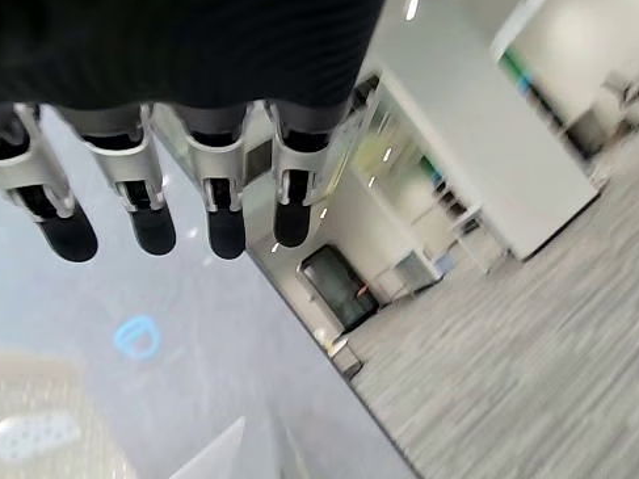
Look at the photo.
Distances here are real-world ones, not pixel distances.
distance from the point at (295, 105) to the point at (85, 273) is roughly 601 mm
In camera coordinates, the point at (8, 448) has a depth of 222 mm.
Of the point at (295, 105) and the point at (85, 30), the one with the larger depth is the point at (295, 105).
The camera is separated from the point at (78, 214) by 154 mm.
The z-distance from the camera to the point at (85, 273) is 586 mm.
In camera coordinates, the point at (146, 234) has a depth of 187 mm.
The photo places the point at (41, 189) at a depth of 135 mm.
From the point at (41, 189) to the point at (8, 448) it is 177 mm.
